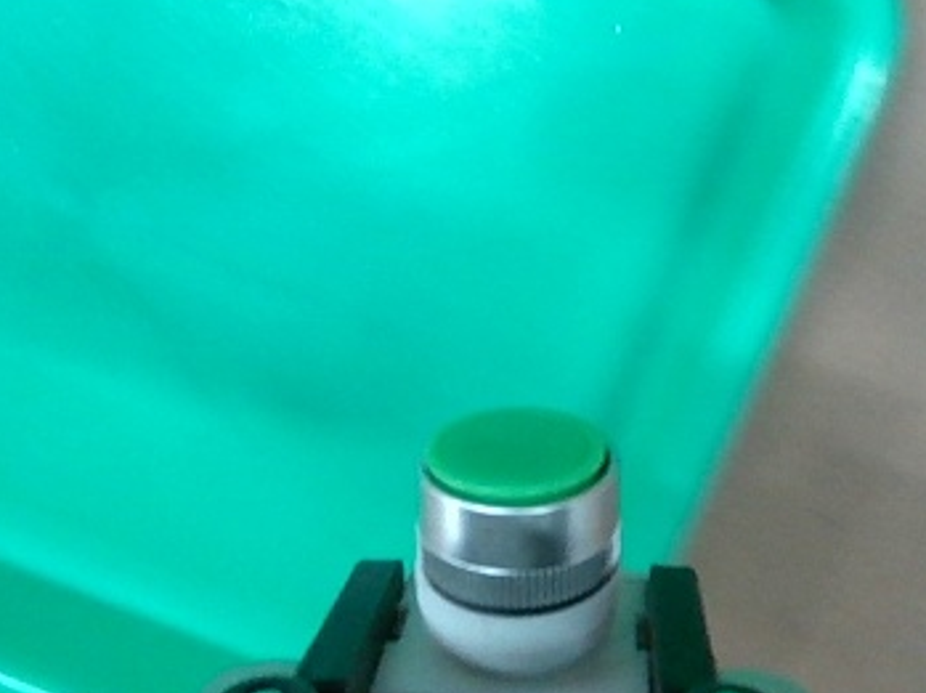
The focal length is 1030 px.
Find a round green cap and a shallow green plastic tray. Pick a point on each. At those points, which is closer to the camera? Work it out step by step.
Round green cap: at (505, 455), depth: about 14.4 cm
Shallow green plastic tray: at (250, 88), depth: about 24.1 cm
Depths: 14.4 < 24.1
Closer to the camera: round green cap
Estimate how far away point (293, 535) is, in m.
0.271
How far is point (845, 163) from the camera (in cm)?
20.9
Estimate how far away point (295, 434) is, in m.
0.263
